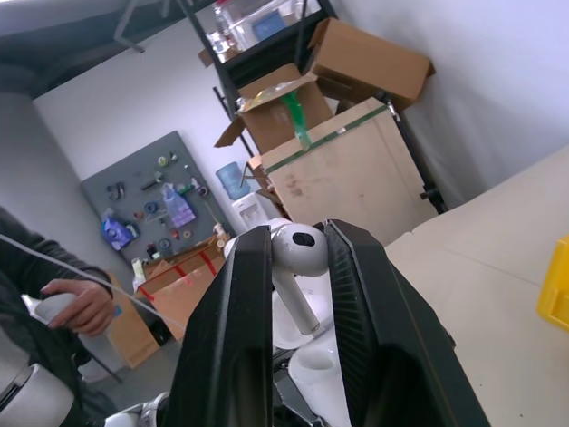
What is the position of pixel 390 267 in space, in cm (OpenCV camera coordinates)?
(2.1, 1.1, 7.2)

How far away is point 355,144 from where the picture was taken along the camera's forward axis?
99.2 centimetres

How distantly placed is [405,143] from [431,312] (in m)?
1.012

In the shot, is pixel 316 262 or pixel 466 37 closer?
pixel 316 262

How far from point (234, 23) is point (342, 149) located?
677 millimetres

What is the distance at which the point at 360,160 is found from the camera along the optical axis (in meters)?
1.000

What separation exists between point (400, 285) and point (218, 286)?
0.116 ft

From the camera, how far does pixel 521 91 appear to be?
0.822 m

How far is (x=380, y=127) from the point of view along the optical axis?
0.986 m

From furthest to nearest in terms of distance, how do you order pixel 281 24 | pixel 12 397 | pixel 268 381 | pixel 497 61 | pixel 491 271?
pixel 281 24
pixel 497 61
pixel 491 271
pixel 12 397
pixel 268 381

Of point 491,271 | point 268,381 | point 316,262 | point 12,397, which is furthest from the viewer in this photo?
point 491,271

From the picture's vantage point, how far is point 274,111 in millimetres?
993

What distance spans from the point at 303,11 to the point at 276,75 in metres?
0.257

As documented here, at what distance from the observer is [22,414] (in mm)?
264

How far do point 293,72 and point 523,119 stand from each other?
2.216 ft

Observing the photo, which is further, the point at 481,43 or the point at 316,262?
the point at 481,43

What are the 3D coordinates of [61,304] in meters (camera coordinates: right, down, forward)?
(-0.314, 0.127, 0.492)

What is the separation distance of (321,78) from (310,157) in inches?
9.37

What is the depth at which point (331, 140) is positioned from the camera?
987 mm

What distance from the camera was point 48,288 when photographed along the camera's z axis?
1.679 feet

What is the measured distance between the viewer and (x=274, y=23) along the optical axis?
4.229 ft

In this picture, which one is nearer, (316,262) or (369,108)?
(316,262)

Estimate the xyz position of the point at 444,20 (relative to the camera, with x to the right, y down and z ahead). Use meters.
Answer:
(0.402, -0.486, 0.895)
